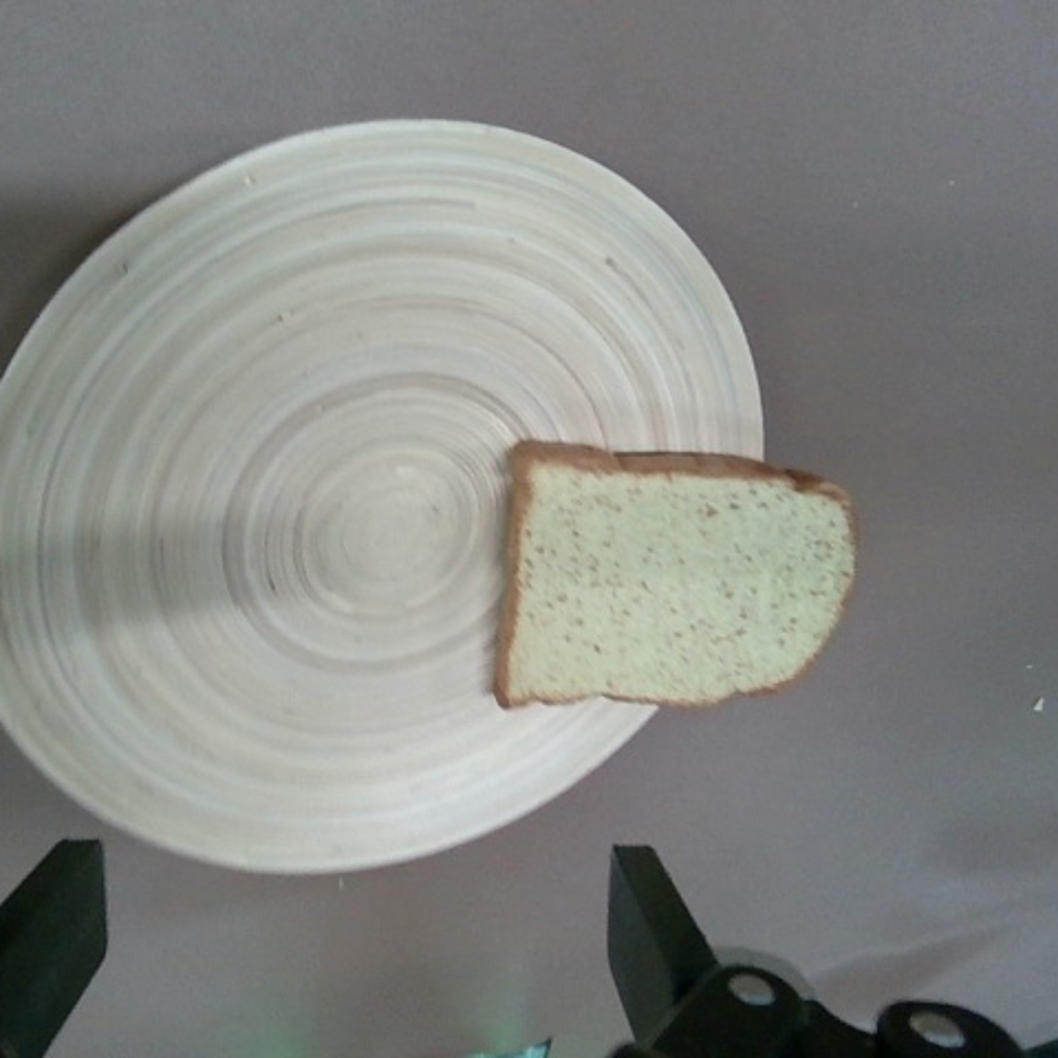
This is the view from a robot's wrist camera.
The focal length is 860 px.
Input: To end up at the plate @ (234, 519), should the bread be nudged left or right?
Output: left
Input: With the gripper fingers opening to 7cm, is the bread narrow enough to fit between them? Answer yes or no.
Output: no
